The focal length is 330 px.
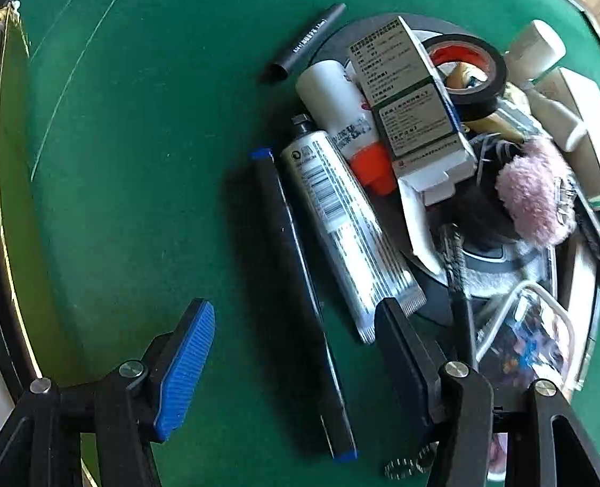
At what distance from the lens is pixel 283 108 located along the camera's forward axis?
0.146m

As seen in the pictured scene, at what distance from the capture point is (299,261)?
125 millimetres

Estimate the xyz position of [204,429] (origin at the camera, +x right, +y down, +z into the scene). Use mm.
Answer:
(-38, 77, 115)

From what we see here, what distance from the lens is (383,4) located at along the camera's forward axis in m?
0.176

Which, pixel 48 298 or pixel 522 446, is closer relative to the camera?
pixel 522 446

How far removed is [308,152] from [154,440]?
0.367 ft

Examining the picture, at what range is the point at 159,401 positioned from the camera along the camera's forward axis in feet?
0.225

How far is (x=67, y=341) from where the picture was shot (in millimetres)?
111

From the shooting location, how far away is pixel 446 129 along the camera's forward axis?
0.108 metres

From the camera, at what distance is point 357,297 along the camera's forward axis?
12.7 centimetres

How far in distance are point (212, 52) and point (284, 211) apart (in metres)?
0.099

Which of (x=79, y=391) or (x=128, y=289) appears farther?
(x=128, y=289)

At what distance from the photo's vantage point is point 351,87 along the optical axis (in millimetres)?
128

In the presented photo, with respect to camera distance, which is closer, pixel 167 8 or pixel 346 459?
pixel 346 459

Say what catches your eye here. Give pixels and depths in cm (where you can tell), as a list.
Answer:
- green felt-topped desk [161, 87]: 13.9 cm
- black cap [302, 124]: 13.6 cm
- green-and-white printed carton [413, 97]
- pink fluffy puff [534, 192]
- dark round tray [439, 289]: 14.0 cm
- orange cap [374, 170]

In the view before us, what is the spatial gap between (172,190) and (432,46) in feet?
0.502

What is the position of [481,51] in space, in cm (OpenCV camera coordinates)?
(9.7, -9.9, 13.1)

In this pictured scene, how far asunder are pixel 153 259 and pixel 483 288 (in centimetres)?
15.0
